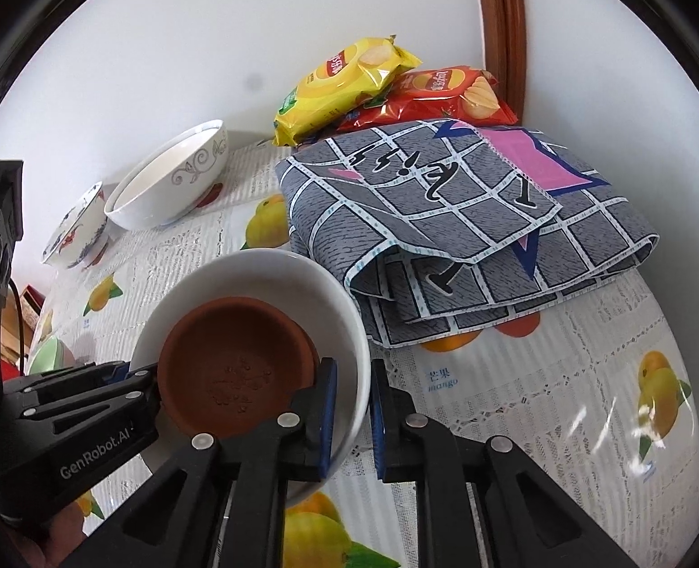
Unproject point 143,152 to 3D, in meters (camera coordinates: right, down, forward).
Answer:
(-0.352, -0.231, 0.338)

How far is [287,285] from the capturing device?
130 millimetres

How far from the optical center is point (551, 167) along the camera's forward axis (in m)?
0.164

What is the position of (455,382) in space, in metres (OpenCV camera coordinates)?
(0.057, 0.052, 0.134)

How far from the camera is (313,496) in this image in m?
0.112

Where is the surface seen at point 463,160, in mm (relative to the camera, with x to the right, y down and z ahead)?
(87, -96, 186)

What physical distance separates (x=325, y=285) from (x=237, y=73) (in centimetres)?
39.4

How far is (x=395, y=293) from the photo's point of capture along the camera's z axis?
0.477ft

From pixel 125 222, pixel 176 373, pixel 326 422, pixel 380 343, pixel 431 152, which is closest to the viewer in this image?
pixel 326 422

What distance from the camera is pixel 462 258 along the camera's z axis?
0.449 ft

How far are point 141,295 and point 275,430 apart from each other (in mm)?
248

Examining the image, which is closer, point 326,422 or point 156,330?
point 326,422

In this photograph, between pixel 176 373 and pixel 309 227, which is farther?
pixel 309 227

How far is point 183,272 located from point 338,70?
26.8cm

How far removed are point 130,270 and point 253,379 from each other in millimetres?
259

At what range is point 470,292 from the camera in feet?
0.463

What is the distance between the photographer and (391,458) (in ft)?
0.209

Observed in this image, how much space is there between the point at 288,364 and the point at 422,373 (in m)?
0.071

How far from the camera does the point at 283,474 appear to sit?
58mm

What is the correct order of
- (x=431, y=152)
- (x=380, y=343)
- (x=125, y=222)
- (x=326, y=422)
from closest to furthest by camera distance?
(x=326, y=422) < (x=380, y=343) < (x=431, y=152) < (x=125, y=222)

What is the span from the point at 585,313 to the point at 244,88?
480mm

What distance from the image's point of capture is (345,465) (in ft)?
0.392
